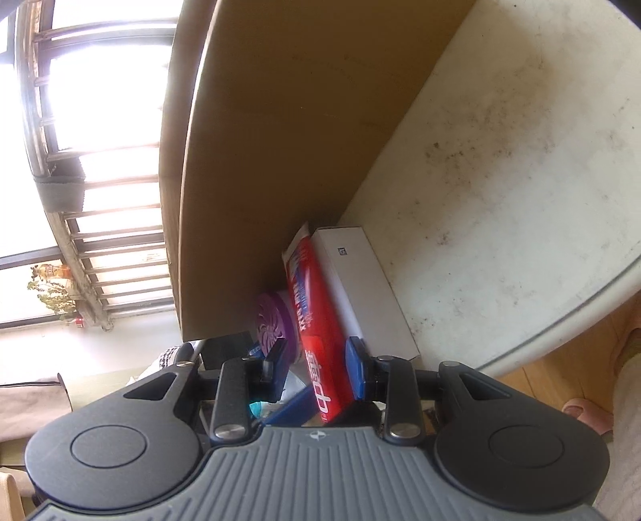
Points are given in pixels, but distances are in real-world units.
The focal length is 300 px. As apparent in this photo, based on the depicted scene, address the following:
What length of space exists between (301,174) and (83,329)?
1735 mm

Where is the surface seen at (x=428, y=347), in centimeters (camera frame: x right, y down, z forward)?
(6.4, 4.3, 16.6)

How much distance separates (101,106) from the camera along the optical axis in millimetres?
479

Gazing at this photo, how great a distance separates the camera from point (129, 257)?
1020mm

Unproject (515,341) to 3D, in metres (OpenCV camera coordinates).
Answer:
(0.093, 0.031, 0.118)

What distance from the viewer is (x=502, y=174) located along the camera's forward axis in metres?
0.11

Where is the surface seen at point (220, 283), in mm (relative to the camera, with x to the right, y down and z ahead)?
(-78, 7, 226)

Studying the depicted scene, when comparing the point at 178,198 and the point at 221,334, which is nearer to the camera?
the point at 221,334

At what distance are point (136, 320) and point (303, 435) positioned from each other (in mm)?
1742

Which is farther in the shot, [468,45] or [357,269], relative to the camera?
[357,269]

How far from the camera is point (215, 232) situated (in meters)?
0.17

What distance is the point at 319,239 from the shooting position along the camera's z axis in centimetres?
18.5

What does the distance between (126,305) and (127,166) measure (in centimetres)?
89.9

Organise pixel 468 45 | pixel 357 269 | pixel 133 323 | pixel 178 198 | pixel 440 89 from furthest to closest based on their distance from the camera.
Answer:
1. pixel 133 323
2. pixel 178 198
3. pixel 357 269
4. pixel 440 89
5. pixel 468 45

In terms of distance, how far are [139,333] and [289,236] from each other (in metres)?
1.59

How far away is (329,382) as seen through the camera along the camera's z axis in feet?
0.45

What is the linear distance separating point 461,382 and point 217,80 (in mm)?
137

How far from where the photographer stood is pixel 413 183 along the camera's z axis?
15.8cm

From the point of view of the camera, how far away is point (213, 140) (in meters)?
0.12

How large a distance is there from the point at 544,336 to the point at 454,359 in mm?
57

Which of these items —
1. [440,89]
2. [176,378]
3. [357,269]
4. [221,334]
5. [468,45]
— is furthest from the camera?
[221,334]

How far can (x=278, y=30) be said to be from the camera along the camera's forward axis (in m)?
0.09

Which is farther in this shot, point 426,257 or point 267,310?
point 267,310
